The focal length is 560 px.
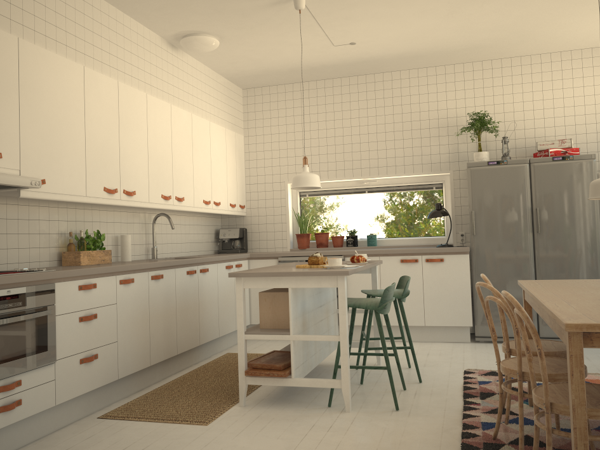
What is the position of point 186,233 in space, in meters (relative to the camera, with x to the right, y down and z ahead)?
(-1.20, 0.09, 5.95)

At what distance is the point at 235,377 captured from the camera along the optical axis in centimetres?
439

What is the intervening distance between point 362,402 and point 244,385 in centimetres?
77

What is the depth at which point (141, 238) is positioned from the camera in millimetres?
5128

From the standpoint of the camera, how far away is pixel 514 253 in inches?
212

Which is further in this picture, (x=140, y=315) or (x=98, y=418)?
(x=140, y=315)

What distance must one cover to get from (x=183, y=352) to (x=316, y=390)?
136 centimetres

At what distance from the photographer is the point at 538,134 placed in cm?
581

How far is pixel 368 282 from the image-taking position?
18.8ft

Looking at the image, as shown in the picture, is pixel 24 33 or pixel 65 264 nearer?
pixel 24 33

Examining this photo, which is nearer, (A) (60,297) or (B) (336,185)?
(A) (60,297)

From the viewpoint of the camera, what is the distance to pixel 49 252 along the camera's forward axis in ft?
13.1

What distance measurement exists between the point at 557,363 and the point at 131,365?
107 inches

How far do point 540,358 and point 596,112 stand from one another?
14.6ft

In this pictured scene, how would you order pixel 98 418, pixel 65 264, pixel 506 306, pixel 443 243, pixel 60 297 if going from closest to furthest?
pixel 506 306 → pixel 60 297 → pixel 98 418 → pixel 65 264 → pixel 443 243

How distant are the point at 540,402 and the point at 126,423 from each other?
236 centimetres

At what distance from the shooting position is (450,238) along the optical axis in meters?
6.18

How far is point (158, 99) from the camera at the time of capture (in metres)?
4.86

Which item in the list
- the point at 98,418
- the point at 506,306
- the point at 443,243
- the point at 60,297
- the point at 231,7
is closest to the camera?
the point at 506,306

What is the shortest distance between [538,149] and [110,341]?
4.23 m

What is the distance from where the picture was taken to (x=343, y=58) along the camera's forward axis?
5719 millimetres

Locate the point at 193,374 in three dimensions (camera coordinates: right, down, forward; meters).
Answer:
(-0.86, 1.21, 4.55)

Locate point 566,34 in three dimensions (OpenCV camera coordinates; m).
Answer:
(2.51, -1.79, 5.27)
